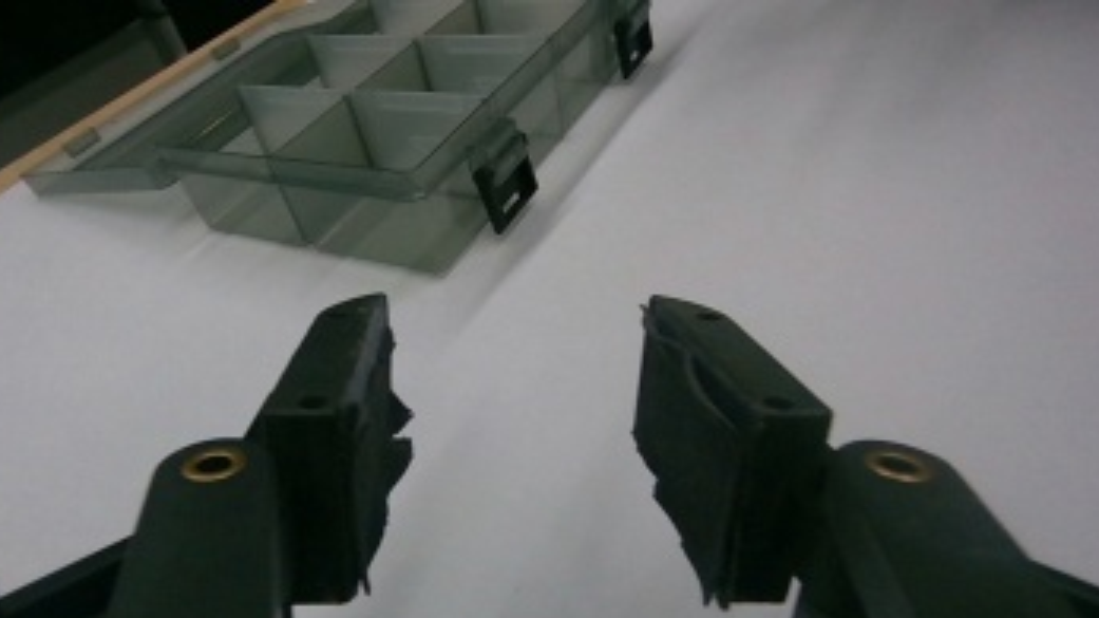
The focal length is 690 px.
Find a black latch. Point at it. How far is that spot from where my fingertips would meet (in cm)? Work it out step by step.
Where the fingertips would meet: at (532, 392), depth: about 11.2 cm
Black latch: at (501, 163), depth: about 23.1 cm
Ahead = object depth - fingertip depth = 23.1 - 11.2 = 11.9 cm
Right of the fingertips: about 0.0 cm
Down from the fingertips: about -7.5 cm
Straight-line distance = sqrt(ahead^2 + right^2 + down^2) = sqrt(11.9^2 + 0.0^2 + (-7.5)^2) = 14.1 cm
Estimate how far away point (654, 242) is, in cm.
22.9
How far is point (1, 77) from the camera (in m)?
1.625
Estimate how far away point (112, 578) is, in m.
0.072
